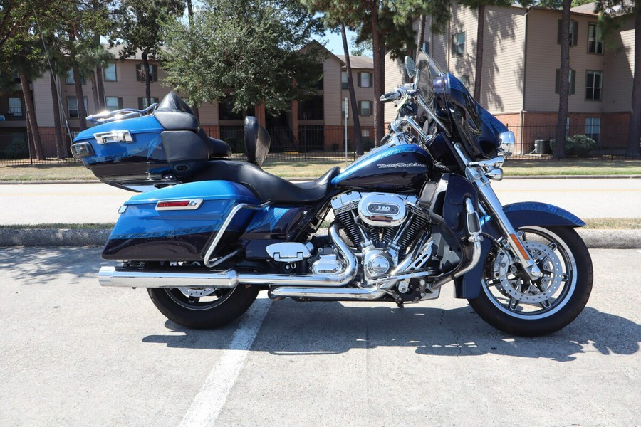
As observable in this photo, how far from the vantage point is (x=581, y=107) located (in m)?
34.7

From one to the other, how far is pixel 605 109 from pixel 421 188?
121ft

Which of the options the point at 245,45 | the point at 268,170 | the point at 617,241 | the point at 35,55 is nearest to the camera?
the point at 617,241

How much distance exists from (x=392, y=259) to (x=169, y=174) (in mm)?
1788

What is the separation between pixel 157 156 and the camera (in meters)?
3.87

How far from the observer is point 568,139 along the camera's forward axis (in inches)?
1096

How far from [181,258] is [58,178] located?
53.4 feet

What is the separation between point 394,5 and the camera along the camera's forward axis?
23391 mm

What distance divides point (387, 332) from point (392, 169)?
127 centimetres

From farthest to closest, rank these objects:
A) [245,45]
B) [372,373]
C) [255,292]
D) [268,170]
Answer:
[245,45], [268,170], [255,292], [372,373]

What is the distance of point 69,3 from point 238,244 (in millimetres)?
16898

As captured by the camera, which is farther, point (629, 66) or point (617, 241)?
point (629, 66)

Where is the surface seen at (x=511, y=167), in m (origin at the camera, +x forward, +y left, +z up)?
(20.95, -7.68, 1.85)

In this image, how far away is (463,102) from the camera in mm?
3633

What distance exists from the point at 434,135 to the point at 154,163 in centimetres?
208

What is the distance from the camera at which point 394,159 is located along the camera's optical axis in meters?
3.67

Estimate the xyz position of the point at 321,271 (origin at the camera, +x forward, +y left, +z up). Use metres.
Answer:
(3.66, -0.01, -0.41)

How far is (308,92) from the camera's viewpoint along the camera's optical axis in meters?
41.1

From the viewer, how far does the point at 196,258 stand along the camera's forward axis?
374cm

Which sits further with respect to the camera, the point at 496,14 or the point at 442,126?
the point at 496,14

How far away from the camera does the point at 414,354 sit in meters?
3.59

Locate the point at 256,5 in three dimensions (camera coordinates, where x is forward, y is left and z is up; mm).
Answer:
(32812, 4067, 13144)

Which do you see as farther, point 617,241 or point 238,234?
point 617,241
